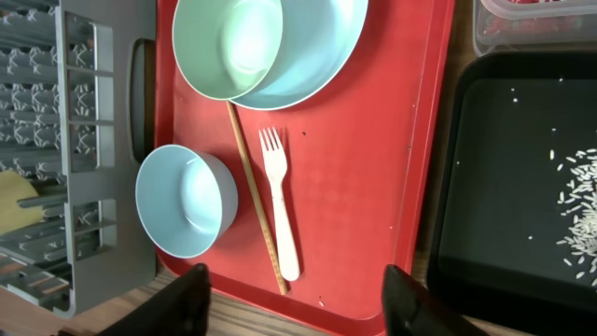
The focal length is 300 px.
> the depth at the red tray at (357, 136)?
275 mm
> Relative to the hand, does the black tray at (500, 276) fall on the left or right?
right
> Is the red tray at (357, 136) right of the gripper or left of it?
right
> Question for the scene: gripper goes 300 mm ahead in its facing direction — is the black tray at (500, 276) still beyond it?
no
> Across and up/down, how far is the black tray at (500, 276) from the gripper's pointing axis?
right: 165 mm; down: 109 mm
